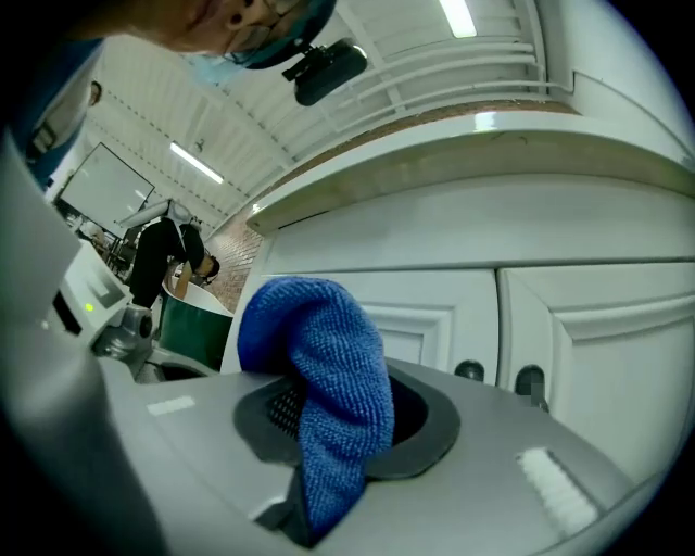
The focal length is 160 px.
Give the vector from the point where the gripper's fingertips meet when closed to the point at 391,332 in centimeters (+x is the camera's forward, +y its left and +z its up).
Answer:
(1.3, -3.9, 0.9)

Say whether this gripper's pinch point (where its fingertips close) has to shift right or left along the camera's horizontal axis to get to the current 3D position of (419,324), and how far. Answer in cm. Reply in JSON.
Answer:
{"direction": "right", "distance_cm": 5.7}

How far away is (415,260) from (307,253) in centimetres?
13.2

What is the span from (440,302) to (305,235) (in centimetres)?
18.8

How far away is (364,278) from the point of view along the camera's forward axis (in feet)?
0.475

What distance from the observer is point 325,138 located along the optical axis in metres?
1.755

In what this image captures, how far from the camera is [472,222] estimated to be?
0.357ft

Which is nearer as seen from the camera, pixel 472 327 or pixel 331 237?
pixel 472 327

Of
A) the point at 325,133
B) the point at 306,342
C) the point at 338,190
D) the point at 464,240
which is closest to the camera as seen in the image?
the point at 306,342

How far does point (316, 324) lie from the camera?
64 millimetres

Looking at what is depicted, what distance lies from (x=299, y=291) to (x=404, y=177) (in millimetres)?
151

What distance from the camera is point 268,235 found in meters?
0.291

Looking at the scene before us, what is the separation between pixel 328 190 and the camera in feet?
0.597

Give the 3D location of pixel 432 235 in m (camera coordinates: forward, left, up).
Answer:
(0.124, -0.068, 0.034)

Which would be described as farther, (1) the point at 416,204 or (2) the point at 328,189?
(2) the point at 328,189

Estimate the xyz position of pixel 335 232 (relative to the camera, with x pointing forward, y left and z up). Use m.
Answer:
(0.189, 0.017, 0.051)

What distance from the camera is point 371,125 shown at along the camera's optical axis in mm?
1362

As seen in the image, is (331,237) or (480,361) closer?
(480,361)

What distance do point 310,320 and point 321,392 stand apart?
29 mm

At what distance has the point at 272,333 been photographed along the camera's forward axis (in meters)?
0.066

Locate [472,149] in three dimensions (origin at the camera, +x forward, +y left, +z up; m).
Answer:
(0.097, -0.104, 0.107)

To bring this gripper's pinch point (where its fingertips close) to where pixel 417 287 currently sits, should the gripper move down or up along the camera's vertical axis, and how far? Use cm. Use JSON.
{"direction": "up", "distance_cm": 4.5}

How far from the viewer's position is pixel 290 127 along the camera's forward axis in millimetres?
1685

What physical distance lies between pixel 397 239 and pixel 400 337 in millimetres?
83

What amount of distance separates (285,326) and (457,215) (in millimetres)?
148

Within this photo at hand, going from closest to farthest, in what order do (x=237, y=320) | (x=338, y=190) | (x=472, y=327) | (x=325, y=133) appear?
(x=472, y=327), (x=338, y=190), (x=237, y=320), (x=325, y=133)

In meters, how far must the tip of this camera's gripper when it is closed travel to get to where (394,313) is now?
0.050
